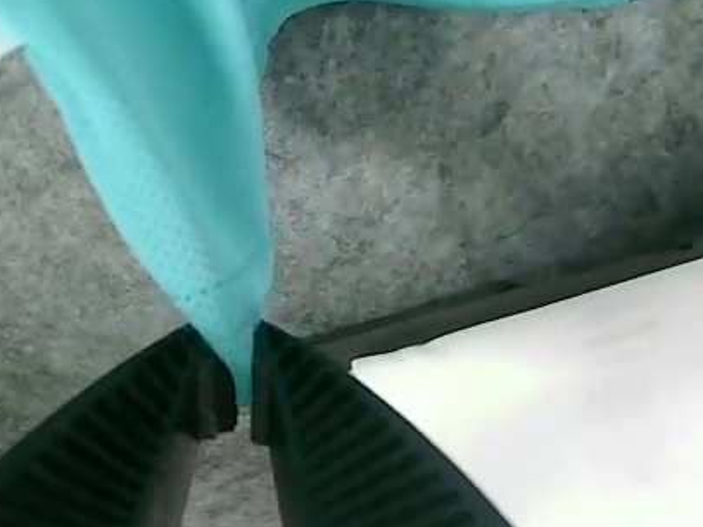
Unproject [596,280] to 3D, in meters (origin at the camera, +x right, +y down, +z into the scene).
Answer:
(0.066, 0.004, 0.217)

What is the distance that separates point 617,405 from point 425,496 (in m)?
0.133

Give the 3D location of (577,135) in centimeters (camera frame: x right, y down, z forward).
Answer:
(6.4, -3.7, 22.6)

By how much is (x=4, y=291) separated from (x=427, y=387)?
130 millimetres

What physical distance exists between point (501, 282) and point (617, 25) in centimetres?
8.2

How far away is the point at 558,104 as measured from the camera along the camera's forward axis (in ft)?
0.726

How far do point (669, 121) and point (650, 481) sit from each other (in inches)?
3.91

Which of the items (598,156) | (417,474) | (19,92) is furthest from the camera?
(598,156)

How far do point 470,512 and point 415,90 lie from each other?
0.477ft

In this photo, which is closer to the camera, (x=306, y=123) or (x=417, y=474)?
(x=417, y=474)

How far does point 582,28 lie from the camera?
21.2 cm

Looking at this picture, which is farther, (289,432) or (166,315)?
(166,315)

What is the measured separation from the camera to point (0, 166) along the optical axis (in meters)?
0.214

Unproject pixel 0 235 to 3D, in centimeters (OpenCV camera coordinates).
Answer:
(-10.3, -0.8, 22.3)

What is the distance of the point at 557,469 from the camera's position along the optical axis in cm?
21.7

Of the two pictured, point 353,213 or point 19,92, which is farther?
point 353,213

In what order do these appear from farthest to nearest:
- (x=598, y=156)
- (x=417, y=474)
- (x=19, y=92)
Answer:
(x=598, y=156)
(x=19, y=92)
(x=417, y=474)

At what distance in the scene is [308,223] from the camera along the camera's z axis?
9.08 inches

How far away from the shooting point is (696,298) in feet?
0.667

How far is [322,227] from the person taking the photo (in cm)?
23.2

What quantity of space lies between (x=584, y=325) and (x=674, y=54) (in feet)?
0.262

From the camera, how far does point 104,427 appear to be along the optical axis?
10.2 centimetres

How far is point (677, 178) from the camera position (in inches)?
9.26
